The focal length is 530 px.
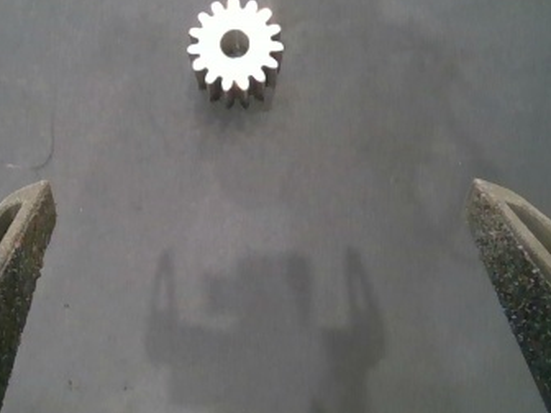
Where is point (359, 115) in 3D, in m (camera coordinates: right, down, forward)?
(0.047, -0.051, 0.311)

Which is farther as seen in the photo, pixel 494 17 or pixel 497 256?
pixel 494 17

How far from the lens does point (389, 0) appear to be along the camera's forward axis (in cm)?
31.7

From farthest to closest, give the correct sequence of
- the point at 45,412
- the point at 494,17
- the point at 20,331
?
the point at 494,17 → the point at 45,412 → the point at 20,331

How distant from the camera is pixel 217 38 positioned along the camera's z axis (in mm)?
279

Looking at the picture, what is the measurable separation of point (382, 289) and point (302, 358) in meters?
0.059

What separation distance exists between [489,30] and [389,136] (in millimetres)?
82

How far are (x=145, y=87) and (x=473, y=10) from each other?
192mm

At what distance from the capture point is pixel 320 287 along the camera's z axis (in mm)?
303

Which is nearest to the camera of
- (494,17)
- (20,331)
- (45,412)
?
(20,331)

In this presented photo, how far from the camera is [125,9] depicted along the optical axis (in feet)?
1.020

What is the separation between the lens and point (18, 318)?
10.1 cm

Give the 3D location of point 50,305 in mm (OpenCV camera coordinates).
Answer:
(-131, 58, 296)

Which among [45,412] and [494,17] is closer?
[45,412]

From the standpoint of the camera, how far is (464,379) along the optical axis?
0.991 ft

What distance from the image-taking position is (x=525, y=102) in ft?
1.034

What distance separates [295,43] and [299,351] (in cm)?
17.6

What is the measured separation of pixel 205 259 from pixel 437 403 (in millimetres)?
150

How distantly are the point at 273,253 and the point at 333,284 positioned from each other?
0.038 metres

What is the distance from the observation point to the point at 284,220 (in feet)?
1.001

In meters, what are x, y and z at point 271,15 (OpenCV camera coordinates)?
(-0.003, -0.100, 0.283)

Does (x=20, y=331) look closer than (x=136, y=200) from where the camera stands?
Yes

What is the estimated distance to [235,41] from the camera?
29.2cm
